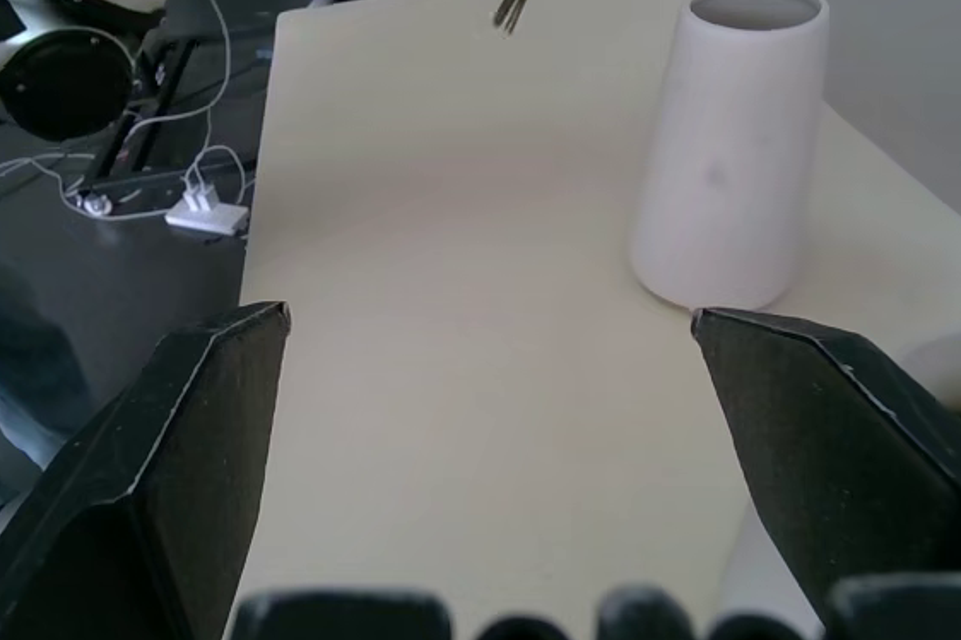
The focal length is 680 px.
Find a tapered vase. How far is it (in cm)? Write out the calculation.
Location: (732, 149)
Opposite edges: (655, 129), (813, 162)
Apparent size = √((813 − 655)² + (162 − 129)²) = 161 px
Real size ≈ 6.9 cm
Distance from the camera = focal length × real size / apparent size = 680 × 6.9 / 161 = 29.1 cm
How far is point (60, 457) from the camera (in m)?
0.062
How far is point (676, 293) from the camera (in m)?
0.326
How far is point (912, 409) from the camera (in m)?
0.066
